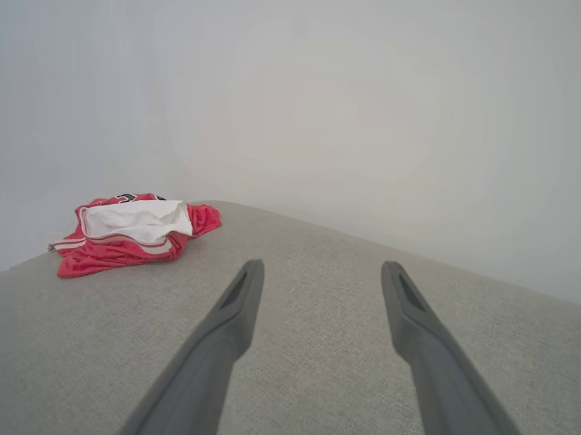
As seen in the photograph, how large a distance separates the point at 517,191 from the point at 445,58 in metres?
0.231

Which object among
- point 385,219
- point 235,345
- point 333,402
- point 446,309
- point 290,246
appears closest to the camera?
point 235,345

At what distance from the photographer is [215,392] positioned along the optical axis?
2.83 inches

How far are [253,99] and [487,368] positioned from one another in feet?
2.027

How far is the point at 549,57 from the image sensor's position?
35.2 cm

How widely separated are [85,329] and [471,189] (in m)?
0.556

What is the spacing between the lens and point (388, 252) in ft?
1.400

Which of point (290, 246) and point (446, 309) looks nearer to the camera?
point (446, 309)

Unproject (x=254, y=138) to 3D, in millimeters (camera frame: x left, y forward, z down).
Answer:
(80, 691, -180)

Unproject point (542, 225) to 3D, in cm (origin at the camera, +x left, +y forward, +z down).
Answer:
(-38.9, 42.3, 1.3)

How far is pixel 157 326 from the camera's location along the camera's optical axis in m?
0.323

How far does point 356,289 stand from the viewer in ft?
1.133

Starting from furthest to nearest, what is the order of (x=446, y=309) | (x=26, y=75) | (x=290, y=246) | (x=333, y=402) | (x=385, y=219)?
(x=26, y=75), (x=385, y=219), (x=290, y=246), (x=446, y=309), (x=333, y=402)

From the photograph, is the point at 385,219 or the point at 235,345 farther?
the point at 385,219

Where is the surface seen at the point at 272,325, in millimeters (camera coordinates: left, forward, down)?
(17, 302, 109)

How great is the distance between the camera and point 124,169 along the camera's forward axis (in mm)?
960

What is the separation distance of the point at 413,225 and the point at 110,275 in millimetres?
489

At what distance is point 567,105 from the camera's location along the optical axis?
1.172 feet

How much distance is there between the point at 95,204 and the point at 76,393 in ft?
0.883

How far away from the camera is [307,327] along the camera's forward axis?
29.5cm

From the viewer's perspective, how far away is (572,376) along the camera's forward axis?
0.732ft

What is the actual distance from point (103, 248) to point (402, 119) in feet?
1.608

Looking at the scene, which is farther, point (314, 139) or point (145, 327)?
point (314, 139)
